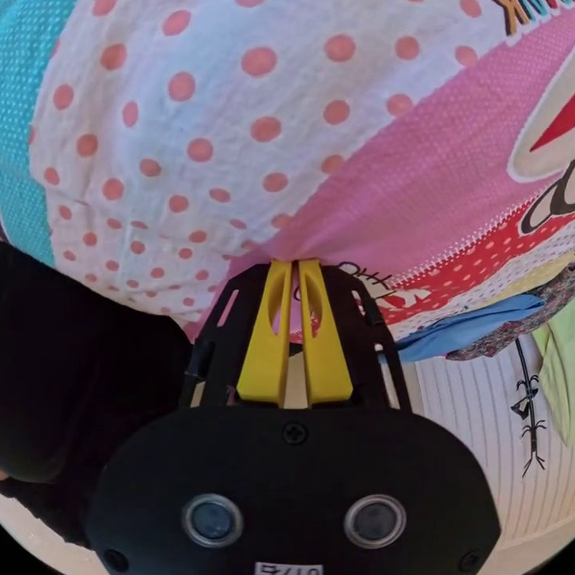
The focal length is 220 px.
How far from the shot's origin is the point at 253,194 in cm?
8.1

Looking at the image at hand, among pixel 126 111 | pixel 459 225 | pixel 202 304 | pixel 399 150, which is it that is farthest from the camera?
pixel 202 304

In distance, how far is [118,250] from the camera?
0.100m

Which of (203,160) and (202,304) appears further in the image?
(202,304)

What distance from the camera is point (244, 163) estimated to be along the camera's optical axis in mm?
69

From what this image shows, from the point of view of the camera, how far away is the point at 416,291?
6.43 inches

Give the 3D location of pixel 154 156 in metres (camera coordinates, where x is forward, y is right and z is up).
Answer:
(0.061, -0.048, 0.045)

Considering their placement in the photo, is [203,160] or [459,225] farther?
[459,225]

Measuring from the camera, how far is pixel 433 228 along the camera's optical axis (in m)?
0.102

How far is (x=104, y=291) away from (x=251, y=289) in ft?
0.410

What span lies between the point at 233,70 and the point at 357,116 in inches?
1.62

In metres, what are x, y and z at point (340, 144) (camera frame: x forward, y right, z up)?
(0.065, 0.018, 0.049)

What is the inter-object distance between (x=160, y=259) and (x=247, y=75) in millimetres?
99

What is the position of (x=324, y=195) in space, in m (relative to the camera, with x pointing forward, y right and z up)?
(0.084, 0.015, 0.037)

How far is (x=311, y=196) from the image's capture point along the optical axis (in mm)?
84

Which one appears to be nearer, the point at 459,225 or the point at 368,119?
the point at 368,119

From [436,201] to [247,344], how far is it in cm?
10.5

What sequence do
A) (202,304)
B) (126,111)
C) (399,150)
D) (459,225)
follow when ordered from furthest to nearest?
(202,304) → (459,225) → (399,150) → (126,111)

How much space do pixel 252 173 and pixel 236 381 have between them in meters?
0.071

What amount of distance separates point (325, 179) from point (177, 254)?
3.24 inches

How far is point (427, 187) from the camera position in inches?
3.12

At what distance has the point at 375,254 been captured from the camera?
119mm

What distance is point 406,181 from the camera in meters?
0.077
